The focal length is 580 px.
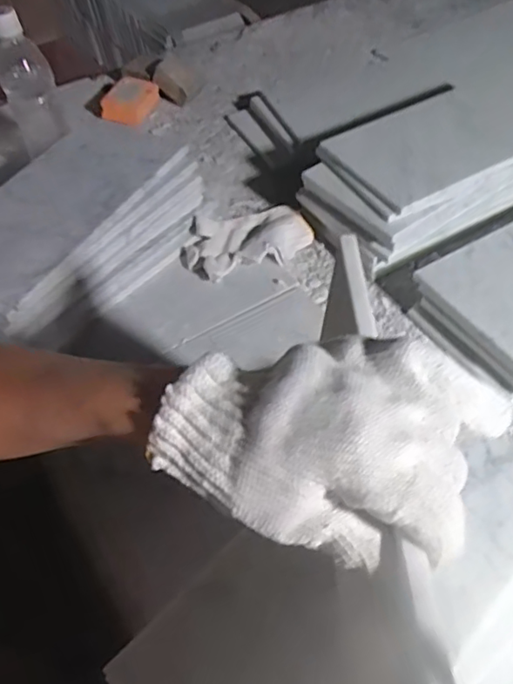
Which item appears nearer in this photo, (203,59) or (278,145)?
(278,145)

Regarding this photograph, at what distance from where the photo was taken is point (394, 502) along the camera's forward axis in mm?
209

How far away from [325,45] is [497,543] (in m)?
1.00

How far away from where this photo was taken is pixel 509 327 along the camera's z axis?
0.58 m

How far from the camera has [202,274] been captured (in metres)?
0.70

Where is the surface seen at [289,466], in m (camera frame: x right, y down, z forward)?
(0.013, 0.049, 0.221)

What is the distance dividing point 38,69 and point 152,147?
7.11 inches

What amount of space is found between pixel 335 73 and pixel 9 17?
54.3 cm

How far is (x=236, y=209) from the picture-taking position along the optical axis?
80.1 centimetres

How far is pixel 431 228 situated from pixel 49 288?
43.2 cm

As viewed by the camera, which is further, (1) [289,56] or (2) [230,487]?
(1) [289,56]

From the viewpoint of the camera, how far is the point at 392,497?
0.687ft

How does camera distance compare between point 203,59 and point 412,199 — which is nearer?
point 412,199

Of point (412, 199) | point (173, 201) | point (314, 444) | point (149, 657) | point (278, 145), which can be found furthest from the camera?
point (278, 145)

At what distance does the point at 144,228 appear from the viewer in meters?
0.69

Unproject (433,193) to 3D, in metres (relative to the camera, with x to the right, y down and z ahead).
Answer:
(0.195, -0.163, 0.649)

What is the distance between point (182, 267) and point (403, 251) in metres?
0.26

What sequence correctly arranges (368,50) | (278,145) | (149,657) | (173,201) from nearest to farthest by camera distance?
1. (149,657)
2. (173,201)
3. (278,145)
4. (368,50)

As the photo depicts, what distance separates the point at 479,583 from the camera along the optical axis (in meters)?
0.36

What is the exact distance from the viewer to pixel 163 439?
0.24 metres

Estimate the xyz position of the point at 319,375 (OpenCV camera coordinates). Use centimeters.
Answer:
(2.7, 1.4, 24.3)

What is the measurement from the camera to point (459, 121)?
74.3cm

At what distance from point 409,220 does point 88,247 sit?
1.159ft
